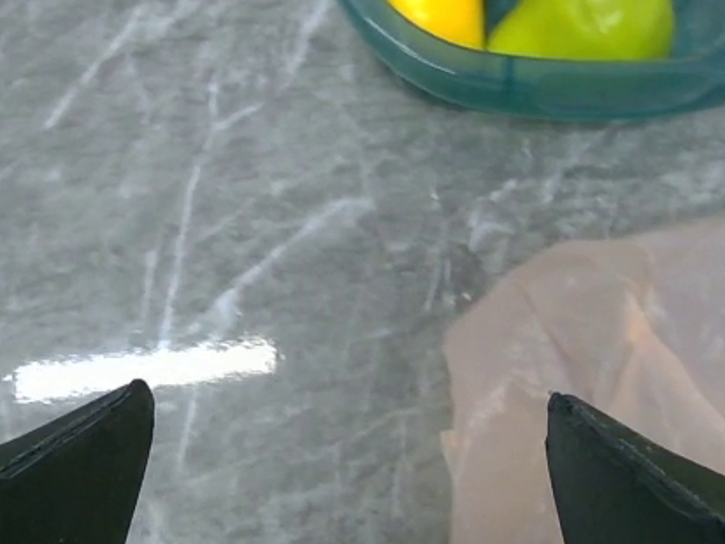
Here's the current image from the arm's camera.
Guess how far the bag at (694,425) is from the lens. Answer in centimetres. Answer in a sentence.
=> The image puts the bag at (694,425) at a depth of 20.9 centimeters.
Guess how far the surface at (311,497) is from the lens. Answer in centimetres. Answer in a sentence.
=> The image puts the surface at (311,497) at a depth of 32.0 centimeters.
Guess how far the surface at (276,128) is from the lens. Answer in centimetres. Answer in a sentence.
=> The image puts the surface at (276,128) at a depth of 36.5 centimeters.
Guess how far the surface at (239,322) is from the lens. Answer in centimetres. Answer in a sentence.
=> The image puts the surface at (239,322) at a depth of 33.8 centimeters.
Guess how far the surface at (257,471) is from the lens. Answer in centimetres. Answer in a sentence.
=> The image puts the surface at (257,471) at a depth of 32.2 centimeters.
Guess how far the surface at (302,529) is from the lens. Answer in centimetres. Answer in a sentence.
=> The image puts the surface at (302,529) at a depth of 31.7 centimeters.
For the surface at (132,90) and the surface at (650,307), whose distance to the camera is larger? Answer in a sentence.
=> Seen from the camera, of the surface at (132,90) and the surface at (650,307) the further one is the surface at (132,90).
